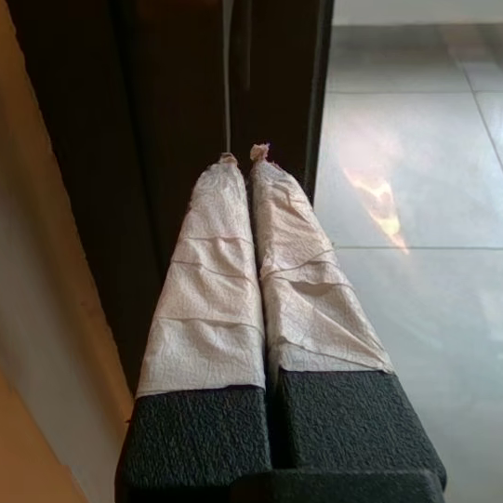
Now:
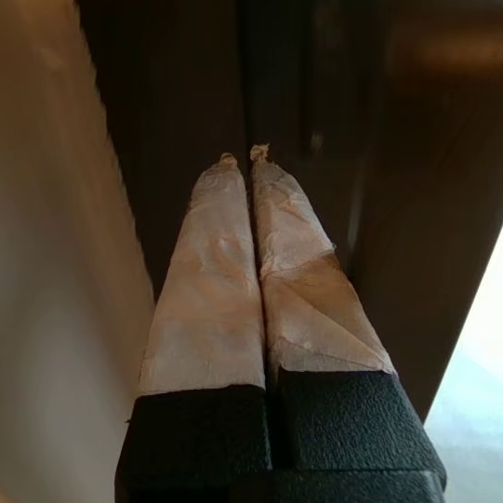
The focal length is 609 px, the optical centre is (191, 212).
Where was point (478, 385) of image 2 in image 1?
[410, 348]
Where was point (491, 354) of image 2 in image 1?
[423, 320]
